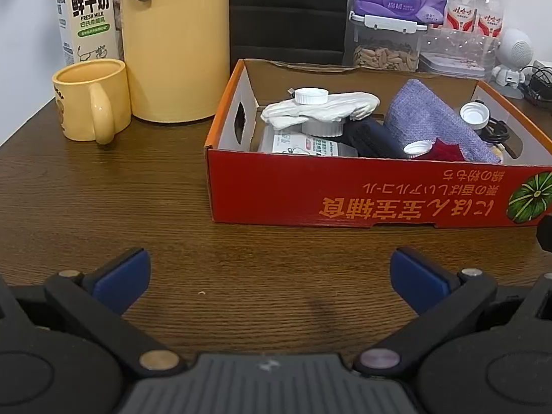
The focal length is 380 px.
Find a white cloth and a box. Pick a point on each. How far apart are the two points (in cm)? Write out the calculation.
White cloth: at (355, 106), depth ~ 29.5 cm
Box: at (252, 187), depth ~ 28.1 cm
Gap across the image ~ 10.4 cm
Depth gap = 29.5 - 28.1 = 1.4 cm
Total distance = sqrt(gap across the image**2 + depth gap**2) = sqrt(10.4**2 + 1.4**2) = 10.5 cm
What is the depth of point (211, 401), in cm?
4.9
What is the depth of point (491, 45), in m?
0.59
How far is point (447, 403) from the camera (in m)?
0.04
